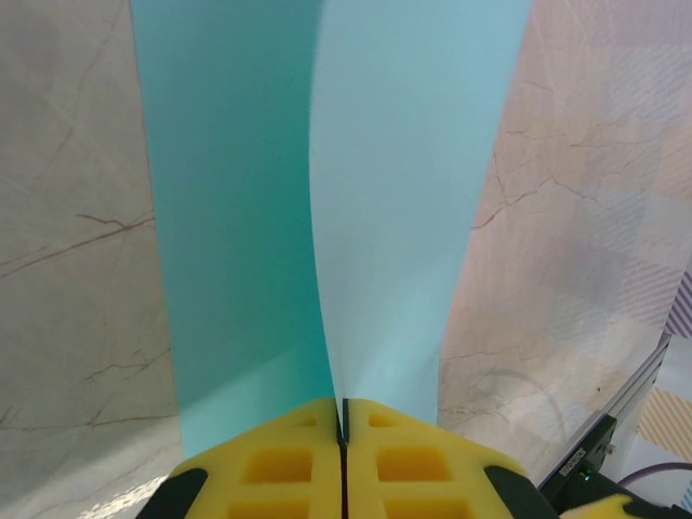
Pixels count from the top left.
Q: Determine whether the spot at pixel [577, 439] is positioned farther from the camera than the spot at pixel [185, 152].
A: No
B: Yes
A: B
Q: How much extra distance from the camera does the spot at pixel [487, 429] have compared with the spot at pixel [408, 418]?
A: 216 millimeters
B: 145 millimeters
A: B
Q: Out of the spot at pixel [479, 106] and the spot at pixel [224, 323], which is closer in?
A: the spot at pixel [479, 106]
B: the spot at pixel [224, 323]
A: B
